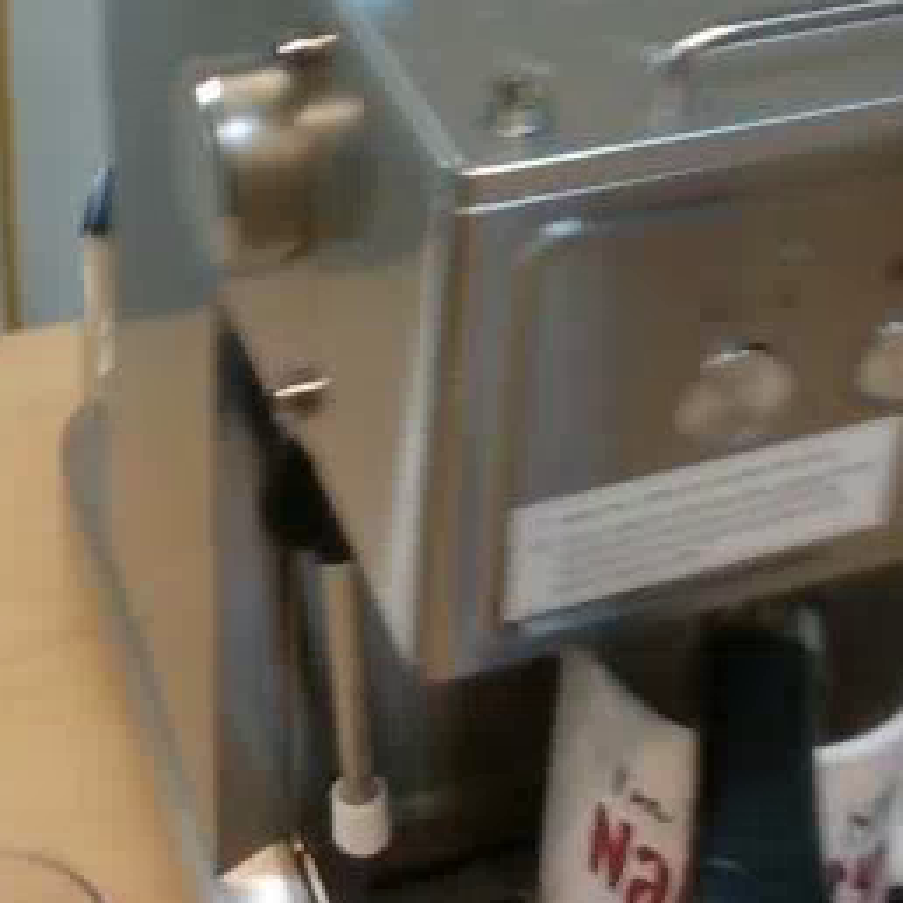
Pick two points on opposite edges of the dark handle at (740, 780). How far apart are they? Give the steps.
True span: about 1.9 cm
Edge pixels: (701, 780), (813, 780)
Span in pixels = 813 - 701 = 112 px
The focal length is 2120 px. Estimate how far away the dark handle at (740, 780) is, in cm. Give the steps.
Depth = focal length * true span / span in pixels = 2120 * 1.9 / 112 = 36.0 cm
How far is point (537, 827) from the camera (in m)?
0.521
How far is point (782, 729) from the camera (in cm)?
37.0
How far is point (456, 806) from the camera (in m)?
0.516
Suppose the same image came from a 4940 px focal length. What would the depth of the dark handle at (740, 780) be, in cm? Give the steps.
Depth = focal length * true span / span in pixels = 4940 * 1.9 / 112 = 83.8 cm
